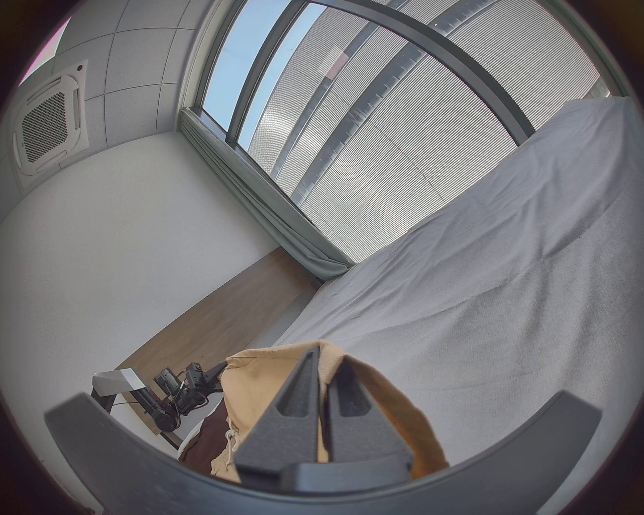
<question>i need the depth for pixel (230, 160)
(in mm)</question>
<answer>about 1223 mm</answer>
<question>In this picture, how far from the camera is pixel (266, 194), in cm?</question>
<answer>about 122.0 cm</answer>
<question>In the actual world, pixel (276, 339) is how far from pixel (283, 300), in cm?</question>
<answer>about 27.4 cm</answer>
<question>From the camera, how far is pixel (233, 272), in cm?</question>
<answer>about 111.1 cm</answer>
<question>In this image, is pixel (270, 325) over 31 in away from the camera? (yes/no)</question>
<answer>yes</answer>
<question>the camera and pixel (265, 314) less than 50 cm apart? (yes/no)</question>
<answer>no</answer>
